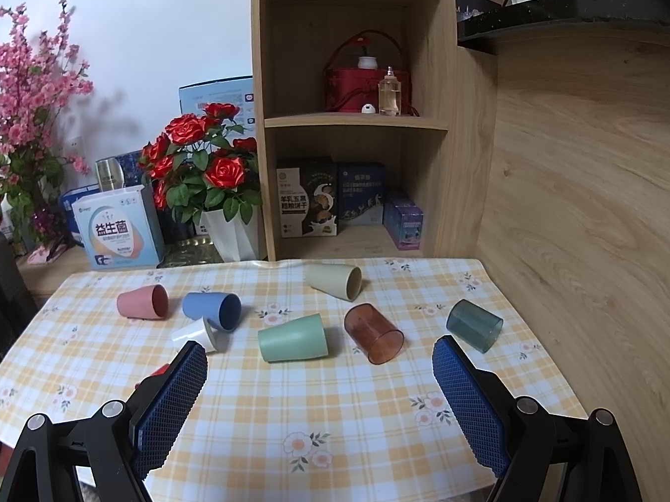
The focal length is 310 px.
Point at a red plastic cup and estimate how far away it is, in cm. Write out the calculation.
Pixel: (375, 335)
Opposite edges: (358, 346), (386, 318)
Apparent size = sqrt((386 - 358)^2 + (346 - 318)^2) = 40 px
Physical size: about 6.2 cm
Distance = focal length * physical size / apparent size = 310 * 6.2 / 40 = 48.0 cm
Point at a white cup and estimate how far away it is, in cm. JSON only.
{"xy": [198, 331], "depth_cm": 47.4}
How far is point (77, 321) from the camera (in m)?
0.556
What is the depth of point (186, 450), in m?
0.338
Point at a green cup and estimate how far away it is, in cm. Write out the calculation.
Pixel: (295, 340)
Opposite edges: (259, 348), (324, 334)
Apparent size = sqrt((324 - 259)^2 + (348 - 334)^2) = 66 px
Physical size: about 10.4 cm
Distance = focal length * physical size / apparent size = 310 * 10.4 / 66 = 48.8 cm
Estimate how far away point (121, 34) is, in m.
0.682
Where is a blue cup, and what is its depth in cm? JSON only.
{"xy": [220, 309], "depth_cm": 54.8}
